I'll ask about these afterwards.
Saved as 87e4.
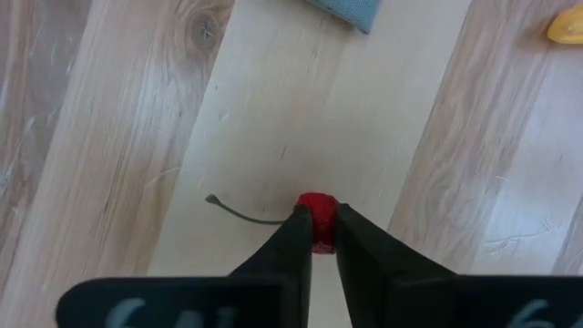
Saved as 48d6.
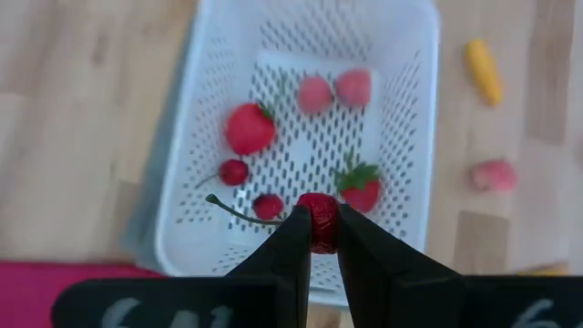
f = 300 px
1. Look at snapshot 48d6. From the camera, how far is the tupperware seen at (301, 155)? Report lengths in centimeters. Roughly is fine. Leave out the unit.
25
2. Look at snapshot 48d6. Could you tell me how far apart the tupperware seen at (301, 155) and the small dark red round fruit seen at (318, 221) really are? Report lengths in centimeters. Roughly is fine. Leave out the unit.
15
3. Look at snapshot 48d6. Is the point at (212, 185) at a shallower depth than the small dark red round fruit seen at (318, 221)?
No.
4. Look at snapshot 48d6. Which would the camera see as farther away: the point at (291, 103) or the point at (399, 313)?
point at (291, 103)
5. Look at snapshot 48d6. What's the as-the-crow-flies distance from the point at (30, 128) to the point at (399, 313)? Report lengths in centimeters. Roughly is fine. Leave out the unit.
33
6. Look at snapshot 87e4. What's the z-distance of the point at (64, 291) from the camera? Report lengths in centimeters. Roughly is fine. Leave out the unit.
11
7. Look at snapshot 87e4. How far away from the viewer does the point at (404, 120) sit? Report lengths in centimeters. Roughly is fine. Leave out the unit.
12
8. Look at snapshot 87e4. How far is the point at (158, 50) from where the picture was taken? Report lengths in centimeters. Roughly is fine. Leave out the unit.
10
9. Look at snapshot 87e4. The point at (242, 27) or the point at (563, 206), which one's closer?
point at (242, 27)
